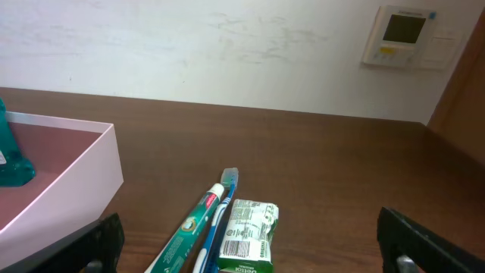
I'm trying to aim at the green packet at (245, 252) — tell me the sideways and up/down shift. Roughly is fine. 0 cm right / 13 cm down
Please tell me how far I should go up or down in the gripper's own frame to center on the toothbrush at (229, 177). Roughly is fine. 13 cm down
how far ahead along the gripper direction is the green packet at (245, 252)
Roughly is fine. approximately 10 cm
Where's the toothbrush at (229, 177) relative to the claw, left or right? left
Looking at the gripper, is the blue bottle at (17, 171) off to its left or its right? left
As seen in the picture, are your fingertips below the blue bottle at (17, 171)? yes
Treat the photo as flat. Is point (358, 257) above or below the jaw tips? below
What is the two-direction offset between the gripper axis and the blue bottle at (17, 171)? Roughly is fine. 28 cm left / 10 cm down
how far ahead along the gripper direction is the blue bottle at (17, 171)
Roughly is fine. approximately 19 cm
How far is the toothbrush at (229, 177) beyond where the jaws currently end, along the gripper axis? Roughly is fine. approximately 23 cm
